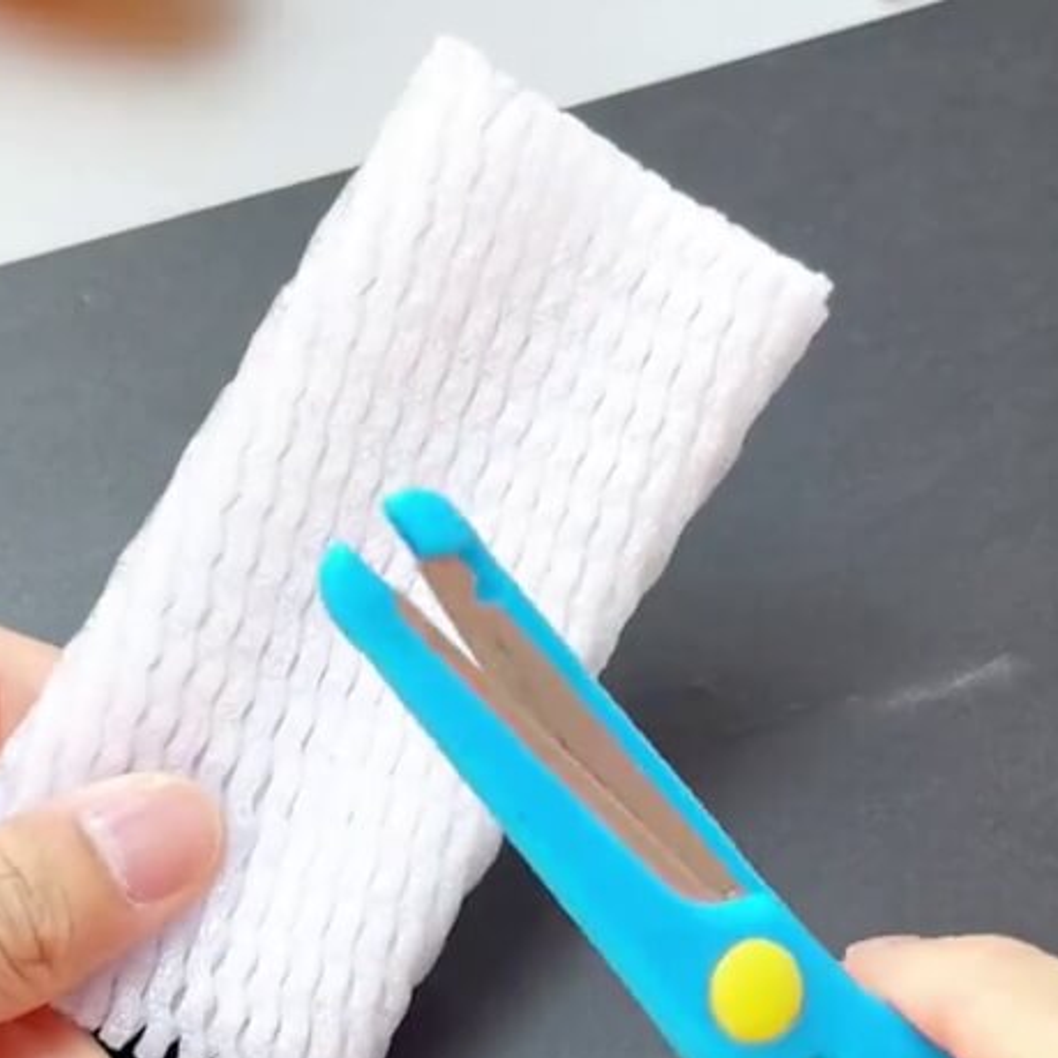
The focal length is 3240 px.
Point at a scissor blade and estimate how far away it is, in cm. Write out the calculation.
Pixel: (568, 729)
Edge pixels: (425, 558), (720, 900)
Size in the image = √((720 − 425)² + (900 − 558)²) = 452 px
Actual size ≈ 5.0 cm
Depth = focal length × actual size ÷ size in the image = 3240 × 5.0 ÷ 452 = 35.8 cm
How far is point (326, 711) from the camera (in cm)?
42.7
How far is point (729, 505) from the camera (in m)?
0.472
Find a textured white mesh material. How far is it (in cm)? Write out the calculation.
Pixel: (330, 411)
Edge pixels: (155, 1056), (598, 144)
Size in the image = √((598 − 155)² + (1056 − 144)²) = 1014 px
Actual size ≈ 13.4 cm
Depth = focal length × actual size ÷ size in the image = 3240 × 13.4 ÷ 1014 = 42.8 cm
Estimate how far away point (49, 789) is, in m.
0.418
